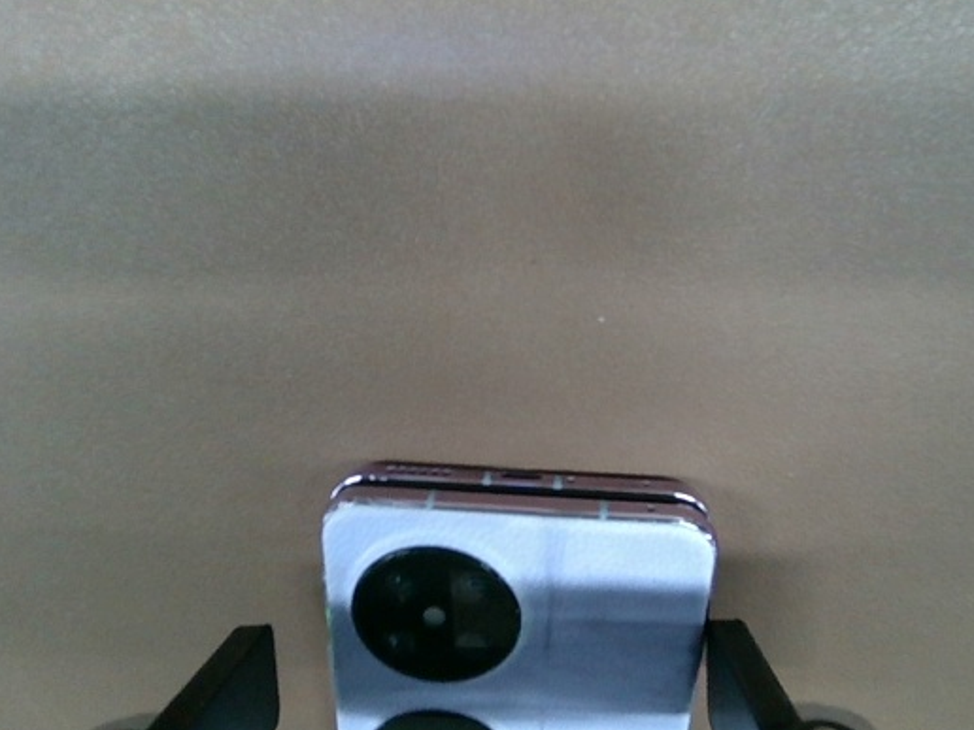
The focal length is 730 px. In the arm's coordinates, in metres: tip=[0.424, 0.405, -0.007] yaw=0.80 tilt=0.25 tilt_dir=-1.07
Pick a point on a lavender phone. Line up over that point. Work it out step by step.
Lavender phone: at (520, 670)
Spot straight below the gripper: (492, 634)
Gap right in the picture ≈ 0.008 m
Gap up in the picture ≈ 0.008 m, after correcting for the viewing angle (in raw pixels, the point is below the landing spot)
Picture right, in the arm's axes = (cos(yaw), sin(yaw)) = (cos(0.80), sin(0.80)) = (0.697, 0.717)
Picture up, in the arm's axes = (-sin(yaw), cos(yaw)) = (-0.717, 0.697)
Move = gap right × picture right + gap up × picture up = 0.008 × (0.697, 0.717) + 0.008 × (-0.717, 0.697) = (0.000, 0.011) m
Target = tip + move = (0.424, 0.405) + (0.000, 0.011) = (0.424, 0.416) m
Length of the move = √(0.000² + 0.011²) = 0.011 m
Lined up before moving (within 0.02 m)? 0.011 < 0.02, so yes
